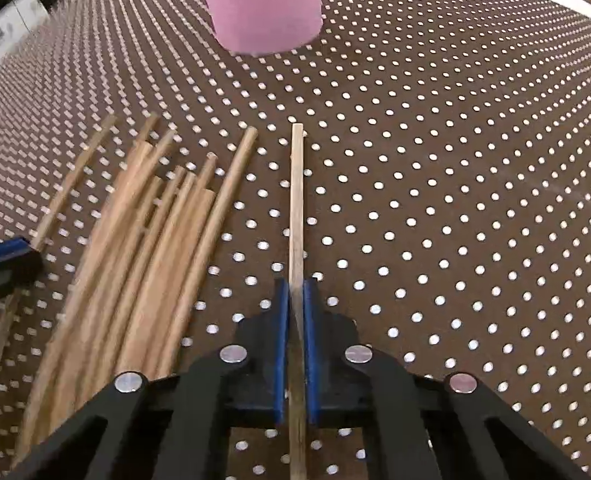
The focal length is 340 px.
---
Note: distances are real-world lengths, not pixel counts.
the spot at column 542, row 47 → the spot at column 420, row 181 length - 21 centimetres
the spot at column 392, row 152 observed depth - 16 centimetres
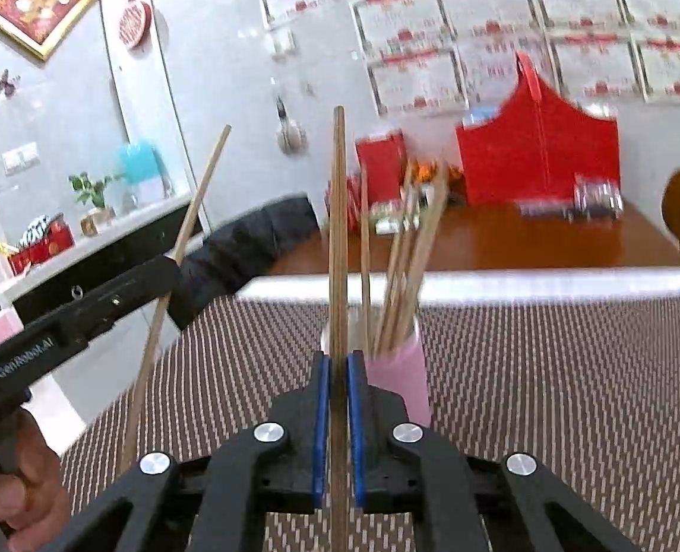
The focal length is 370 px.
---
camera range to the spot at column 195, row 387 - 44 centimetres
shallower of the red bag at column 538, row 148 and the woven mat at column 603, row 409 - the woven mat
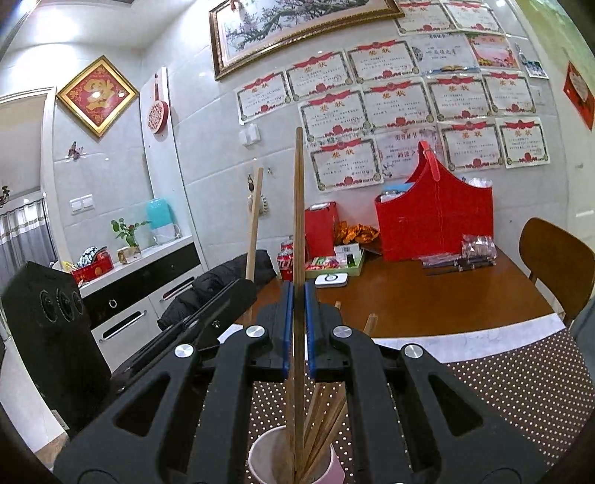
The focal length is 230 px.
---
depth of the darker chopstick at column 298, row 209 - 15 centimetres
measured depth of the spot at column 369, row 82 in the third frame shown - 74 centimetres
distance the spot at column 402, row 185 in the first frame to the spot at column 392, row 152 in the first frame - 2 centimetres
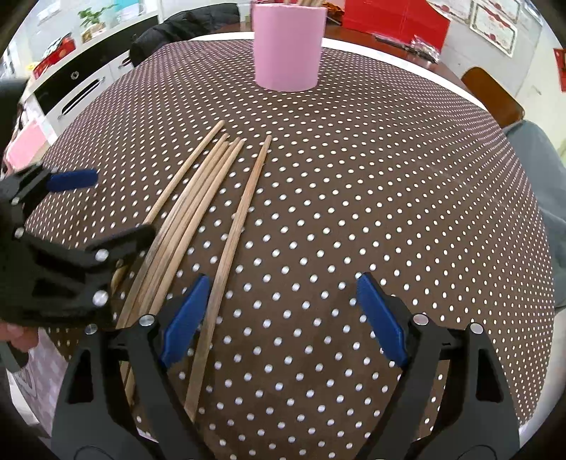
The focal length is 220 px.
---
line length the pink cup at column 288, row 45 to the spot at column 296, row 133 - 11 centimetres
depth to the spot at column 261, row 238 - 14 centimetres
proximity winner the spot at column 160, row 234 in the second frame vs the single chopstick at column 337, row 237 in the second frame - the single chopstick at column 337, row 237 in the second frame
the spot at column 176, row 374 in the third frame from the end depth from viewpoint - 48 centimetres
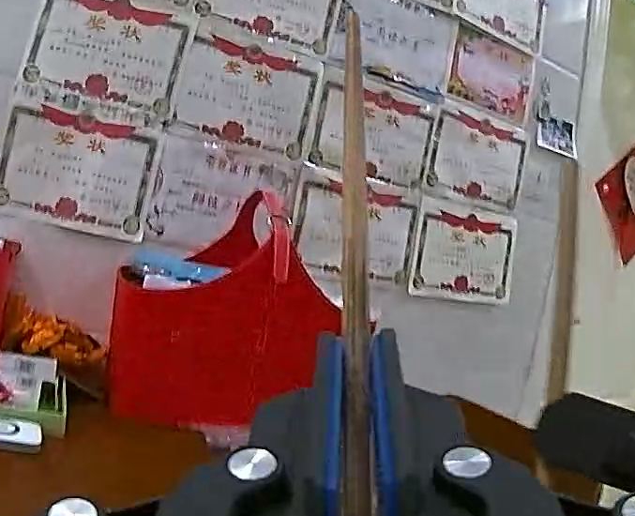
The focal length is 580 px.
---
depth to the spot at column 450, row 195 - 122 centimetres
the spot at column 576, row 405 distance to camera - 12 centimetres
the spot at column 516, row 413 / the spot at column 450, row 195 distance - 61 centimetres
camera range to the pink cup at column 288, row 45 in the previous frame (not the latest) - 18 centimetres
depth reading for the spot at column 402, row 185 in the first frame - 15 centimetres
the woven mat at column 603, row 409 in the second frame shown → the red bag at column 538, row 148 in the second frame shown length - 65 centimetres
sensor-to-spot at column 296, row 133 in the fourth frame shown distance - 19 centimetres
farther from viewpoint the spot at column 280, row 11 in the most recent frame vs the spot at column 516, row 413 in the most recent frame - the spot at column 516, row 413 in the most recent frame
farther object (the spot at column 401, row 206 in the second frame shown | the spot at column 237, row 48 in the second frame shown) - the spot at column 237, row 48 in the second frame shown
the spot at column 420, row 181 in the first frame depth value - 15 centimetres
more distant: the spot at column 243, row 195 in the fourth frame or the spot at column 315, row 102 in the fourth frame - the spot at column 315, row 102 in the fourth frame
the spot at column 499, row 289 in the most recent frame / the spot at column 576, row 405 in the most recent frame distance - 124 centimetres
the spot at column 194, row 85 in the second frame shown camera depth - 122 centimetres
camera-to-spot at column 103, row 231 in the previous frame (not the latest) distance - 13 centimetres
